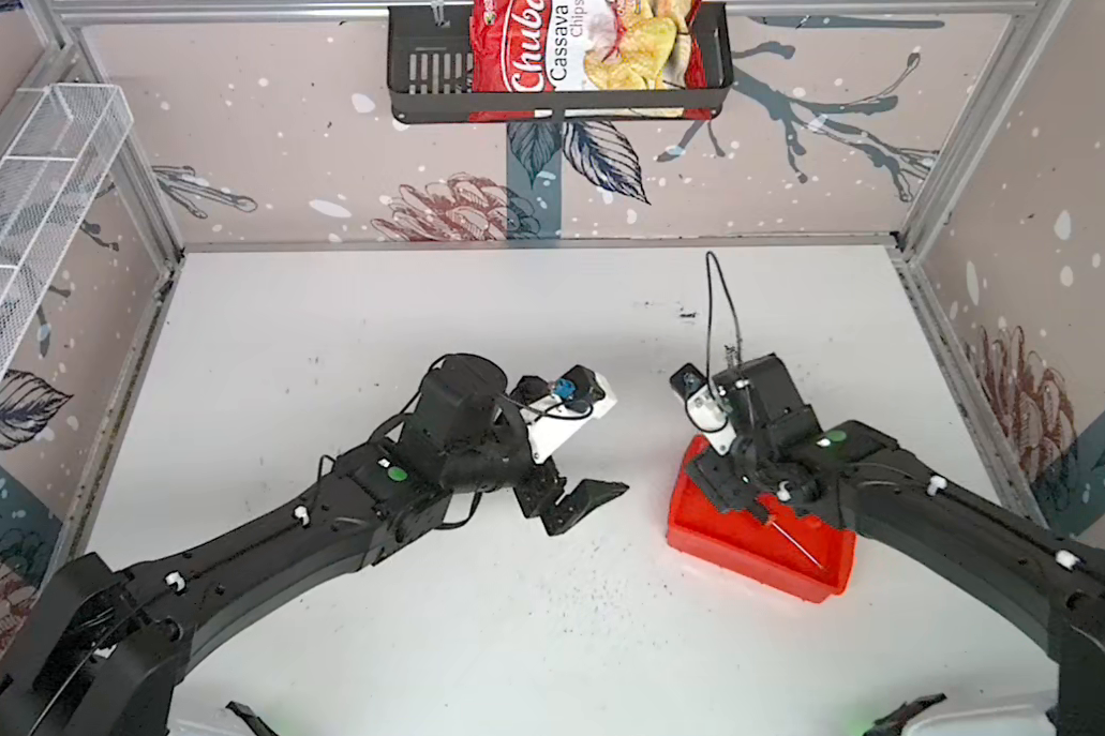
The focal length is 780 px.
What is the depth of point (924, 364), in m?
1.09
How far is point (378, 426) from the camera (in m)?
0.65
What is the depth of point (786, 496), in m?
0.63
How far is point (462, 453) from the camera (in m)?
0.64
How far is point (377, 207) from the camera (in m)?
1.22
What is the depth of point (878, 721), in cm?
69.4
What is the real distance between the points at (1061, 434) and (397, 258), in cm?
94.7
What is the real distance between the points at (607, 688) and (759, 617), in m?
0.19
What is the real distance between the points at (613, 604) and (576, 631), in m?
0.05
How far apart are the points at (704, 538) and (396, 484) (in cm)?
42.2
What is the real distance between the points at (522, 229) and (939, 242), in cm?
65.7
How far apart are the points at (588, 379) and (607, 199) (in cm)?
60.9
